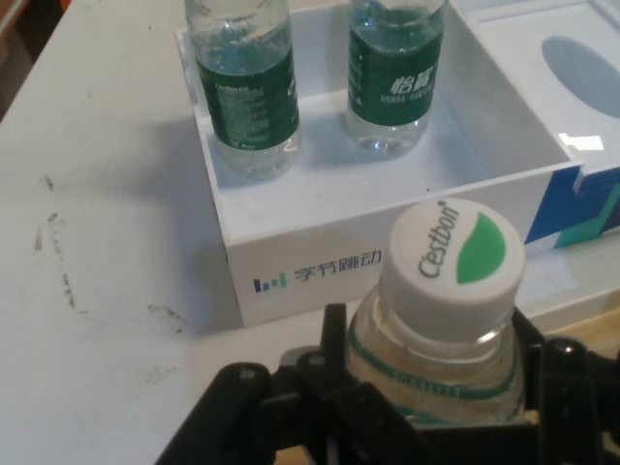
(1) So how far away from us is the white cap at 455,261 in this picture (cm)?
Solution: 14 centimeters from the camera.
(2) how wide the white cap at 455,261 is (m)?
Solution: About 0.03 meters.
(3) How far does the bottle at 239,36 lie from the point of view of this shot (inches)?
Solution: Maybe 13 inches.
